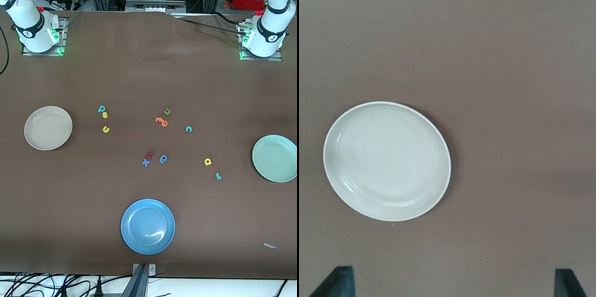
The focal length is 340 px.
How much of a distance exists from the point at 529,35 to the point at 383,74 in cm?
21.9

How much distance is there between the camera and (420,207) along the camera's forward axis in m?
0.565

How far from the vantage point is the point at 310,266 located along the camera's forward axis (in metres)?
0.650

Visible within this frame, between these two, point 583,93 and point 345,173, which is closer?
point 583,93

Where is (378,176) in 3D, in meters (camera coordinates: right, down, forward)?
(-0.111, 0.046, 0.568)

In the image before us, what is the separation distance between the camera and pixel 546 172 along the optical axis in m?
0.535

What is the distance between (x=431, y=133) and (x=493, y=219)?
183 millimetres

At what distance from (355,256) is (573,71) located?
489 millimetres

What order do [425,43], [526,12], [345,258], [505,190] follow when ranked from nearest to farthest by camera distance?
1. [526,12]
2. [425,43]
3. [505,190]
4. [345,258]

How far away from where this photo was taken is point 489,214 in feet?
1.872

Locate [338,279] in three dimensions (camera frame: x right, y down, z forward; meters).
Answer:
(-0.043, 0.052, 0.138)

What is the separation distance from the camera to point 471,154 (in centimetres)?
54.0

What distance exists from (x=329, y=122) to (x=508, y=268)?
39.4 cm

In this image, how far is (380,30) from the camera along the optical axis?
497 mm

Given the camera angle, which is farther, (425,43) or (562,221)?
(562,221)

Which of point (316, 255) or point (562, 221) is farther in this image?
point (316, 255)

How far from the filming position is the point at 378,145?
0.549 m

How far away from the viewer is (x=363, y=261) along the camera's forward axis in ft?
2.079

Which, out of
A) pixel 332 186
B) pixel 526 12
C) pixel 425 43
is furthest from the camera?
pixel 332 186

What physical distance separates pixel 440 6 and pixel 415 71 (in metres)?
0.097

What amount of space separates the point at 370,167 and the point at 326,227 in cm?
14.9

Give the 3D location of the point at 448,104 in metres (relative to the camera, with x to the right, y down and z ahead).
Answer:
(0.002, -0.066, 0.519)

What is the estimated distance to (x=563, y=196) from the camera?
54.4cm
